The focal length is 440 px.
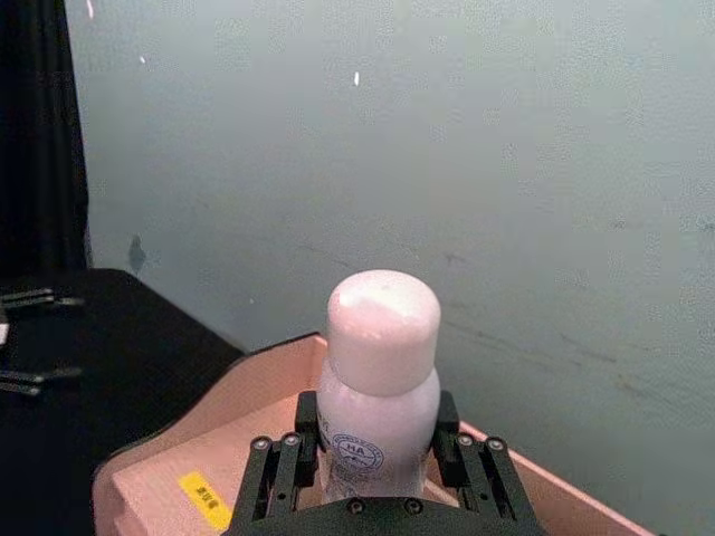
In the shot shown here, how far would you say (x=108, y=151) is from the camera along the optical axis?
0.817m

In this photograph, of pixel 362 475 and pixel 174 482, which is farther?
pixel 174 482

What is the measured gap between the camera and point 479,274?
366 mm

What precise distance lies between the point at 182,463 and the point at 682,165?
376 mm

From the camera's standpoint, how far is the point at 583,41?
28.8cm

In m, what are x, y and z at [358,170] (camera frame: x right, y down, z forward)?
(0.003, -0.096, 0.433)

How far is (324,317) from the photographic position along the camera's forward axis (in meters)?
0.501

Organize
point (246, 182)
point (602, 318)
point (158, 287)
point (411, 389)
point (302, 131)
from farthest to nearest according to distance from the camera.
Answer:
point (158, 287) > point (246, 182) > point (302, 131) > point (602, 318) > point (411, 389)

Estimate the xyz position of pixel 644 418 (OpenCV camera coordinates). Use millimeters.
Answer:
(201, 105, 303)

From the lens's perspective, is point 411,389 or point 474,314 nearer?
point 411,389

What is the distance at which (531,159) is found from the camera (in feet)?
1.060

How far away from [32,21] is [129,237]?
0.426 metres

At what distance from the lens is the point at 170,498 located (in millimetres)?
273

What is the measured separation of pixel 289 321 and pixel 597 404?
1.127 feet

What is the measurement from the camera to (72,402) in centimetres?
47.2

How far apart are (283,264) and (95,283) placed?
0.448 m

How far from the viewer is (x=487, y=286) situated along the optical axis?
364mm

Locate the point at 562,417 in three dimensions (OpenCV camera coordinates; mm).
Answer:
(162, 116, 340)

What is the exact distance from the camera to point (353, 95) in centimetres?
42.1

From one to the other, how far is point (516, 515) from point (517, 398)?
274 millimetres

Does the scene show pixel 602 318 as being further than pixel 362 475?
Yes

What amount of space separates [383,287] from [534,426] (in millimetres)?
298

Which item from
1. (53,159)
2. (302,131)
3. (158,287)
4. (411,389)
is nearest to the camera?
(411,389)
